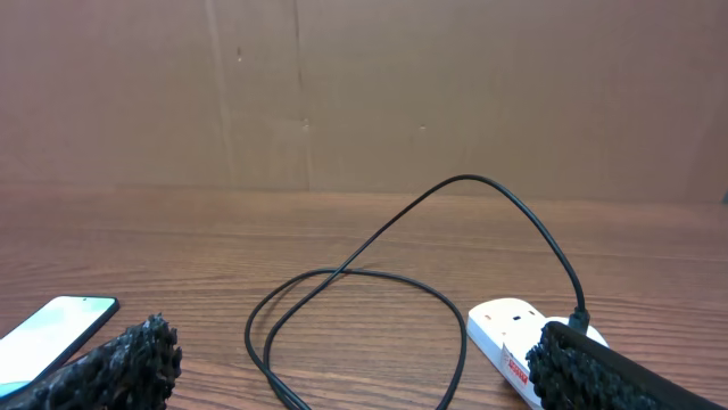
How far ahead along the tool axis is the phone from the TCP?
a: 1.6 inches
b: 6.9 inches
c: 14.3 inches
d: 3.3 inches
b
